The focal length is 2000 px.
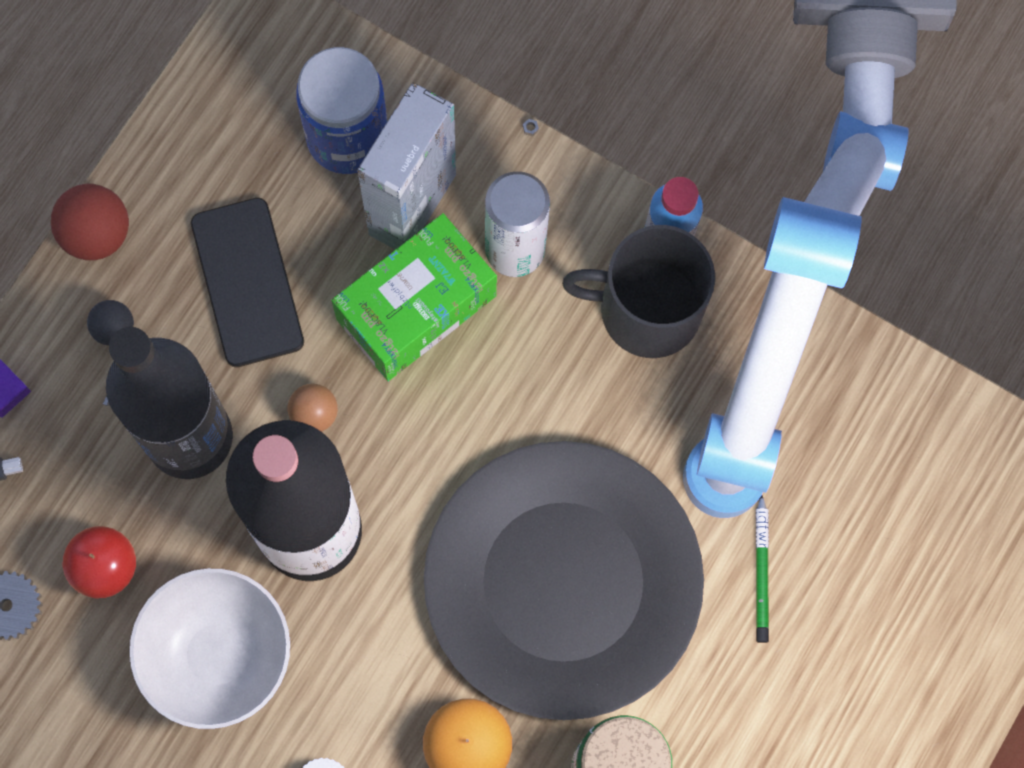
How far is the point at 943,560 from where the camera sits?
171.0 centimetres

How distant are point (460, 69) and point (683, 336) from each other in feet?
2.95

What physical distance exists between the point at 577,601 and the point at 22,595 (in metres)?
0.47

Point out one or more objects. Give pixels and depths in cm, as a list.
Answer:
- box (415, 297): 169.0 cm
- mug (651, 290): 175.9 cm

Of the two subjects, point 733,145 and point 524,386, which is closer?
point 524,386

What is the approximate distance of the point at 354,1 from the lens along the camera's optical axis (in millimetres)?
2519

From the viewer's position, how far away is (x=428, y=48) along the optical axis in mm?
2506

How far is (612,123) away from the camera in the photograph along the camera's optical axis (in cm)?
248.6

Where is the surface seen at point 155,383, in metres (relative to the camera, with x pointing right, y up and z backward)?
(-0.265, 0.000, -1.488)

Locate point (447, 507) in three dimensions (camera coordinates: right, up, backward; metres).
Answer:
(-0.055, -0.105, -1.693)

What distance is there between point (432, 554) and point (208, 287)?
309mm

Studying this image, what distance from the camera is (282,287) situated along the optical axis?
68.90 inches

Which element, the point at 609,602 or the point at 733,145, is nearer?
the point at 609,602

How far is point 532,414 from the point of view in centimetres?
173.5

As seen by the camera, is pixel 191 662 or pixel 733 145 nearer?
pixel 191 662

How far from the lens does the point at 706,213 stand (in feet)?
8.07

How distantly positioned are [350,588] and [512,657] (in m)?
0.15

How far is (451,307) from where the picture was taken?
5.540 feet
